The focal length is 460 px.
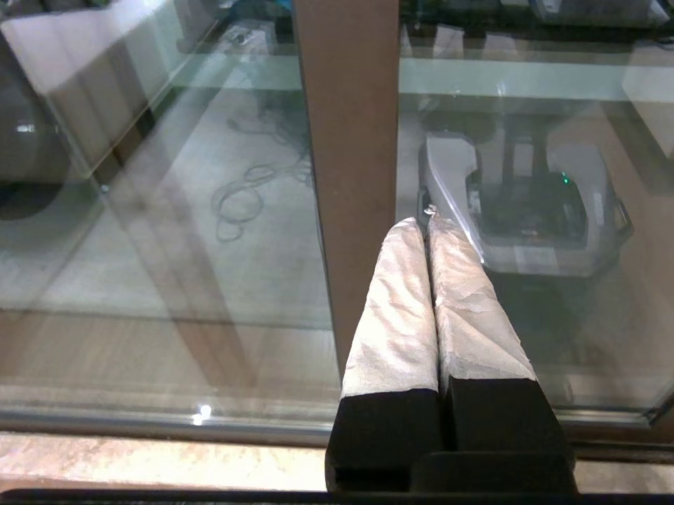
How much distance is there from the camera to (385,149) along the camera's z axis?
0.406 metres

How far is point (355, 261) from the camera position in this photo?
517 mm

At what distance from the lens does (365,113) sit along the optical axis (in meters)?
0.383

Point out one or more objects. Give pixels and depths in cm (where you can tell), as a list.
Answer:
- sill [109, 463]
- brown stile [347, 141]: 40.3 cm

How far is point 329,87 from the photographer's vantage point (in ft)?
1.207

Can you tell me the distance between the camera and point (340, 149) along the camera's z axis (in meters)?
0.410

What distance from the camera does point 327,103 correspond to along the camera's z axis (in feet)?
1.242

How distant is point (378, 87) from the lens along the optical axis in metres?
0.366

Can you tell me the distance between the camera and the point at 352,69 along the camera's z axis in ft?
1.171
